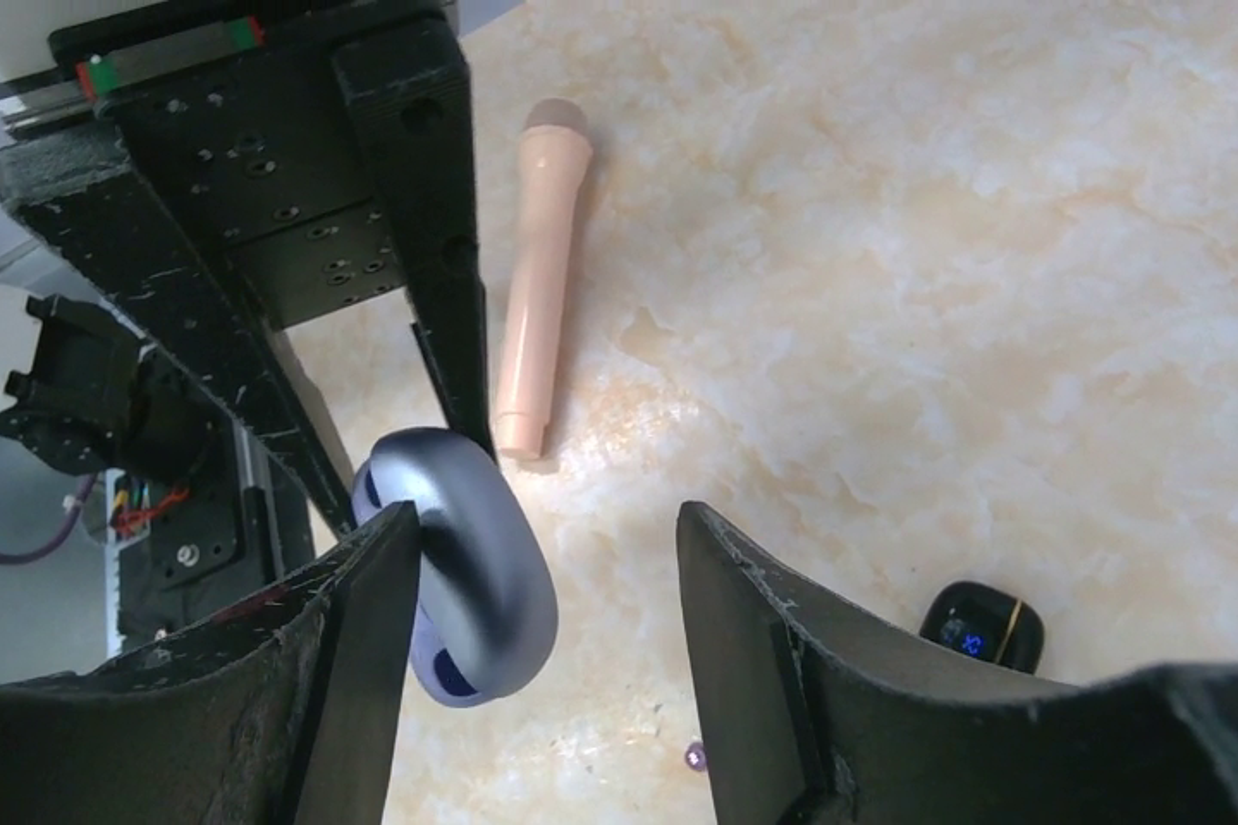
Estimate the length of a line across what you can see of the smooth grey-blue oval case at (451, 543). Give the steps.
True size: about 6.1 cm
Opposite edges: (409, 430), (508, 694)
Size in the image = sqrt((508 - 409)^2 + (694 - 430)^2) = 282 px
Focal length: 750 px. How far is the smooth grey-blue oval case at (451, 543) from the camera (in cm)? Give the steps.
Depth = focal length * true size / size in the image = 750 * 6.1 / 282 = 16.2 cm
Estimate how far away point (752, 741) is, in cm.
9.4
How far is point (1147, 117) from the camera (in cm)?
38.3
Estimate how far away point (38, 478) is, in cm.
57.9
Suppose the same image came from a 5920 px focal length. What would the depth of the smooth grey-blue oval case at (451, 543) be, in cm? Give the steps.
Depth = focal length * true size / size in the image = 5920 * 6.1 / 282 = 128.1 cm
